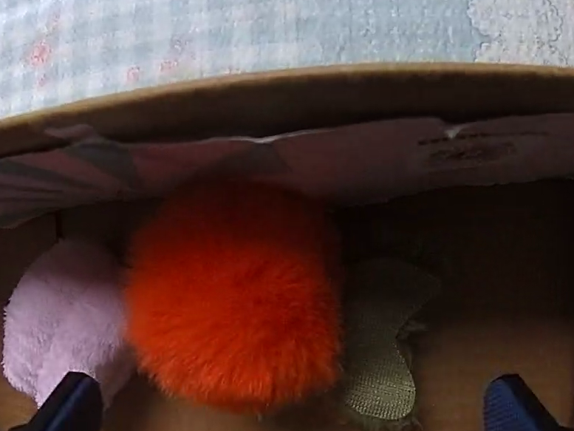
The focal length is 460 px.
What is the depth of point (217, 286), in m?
0.113
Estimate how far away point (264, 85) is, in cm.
6.6
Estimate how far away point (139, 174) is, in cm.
11.6
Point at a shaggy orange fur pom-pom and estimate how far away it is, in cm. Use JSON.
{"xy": [233, 297], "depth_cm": 11.2}
